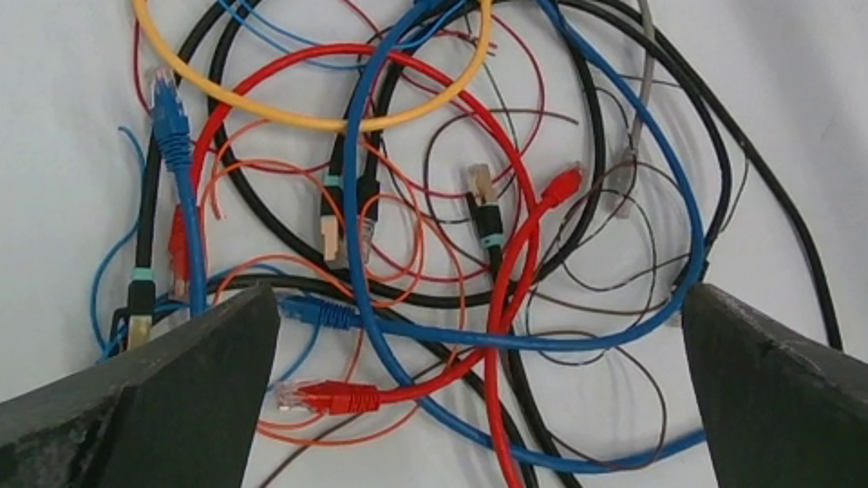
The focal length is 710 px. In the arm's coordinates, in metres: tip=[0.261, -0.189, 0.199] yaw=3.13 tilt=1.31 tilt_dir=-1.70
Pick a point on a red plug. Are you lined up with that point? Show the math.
Red plug: at (328, 398)
Spot straight below the gripper: (335, 406)
Error right in the image: about -0.003 m
Error up in the image: about 0.003 m
Image right, in the arm's axes = (cos(yaw), sin(yaw)) = (cos(3.13), sin(3.13)) = (-1.000, 0.012)
Image up, in the arm's axes = (-sin(yaw), cos(yaw)) = (-0.012, -1.000)
Move = error right * image right + error up * image up = -0.003 * (-1.000, 0.012) + 0.003 * (-0.012, -1.000) = (0.003, -0.003) m
Target = tip + move = (0.261, -0.189) + (0.003, -0.003) = (0.264, -0.192) m
Distance to move = sqrt(0.003^2 + (-0.003)^2) = 0.004 m
Lined up (within 0.02 m)? 0.004 < 0.02, so yes
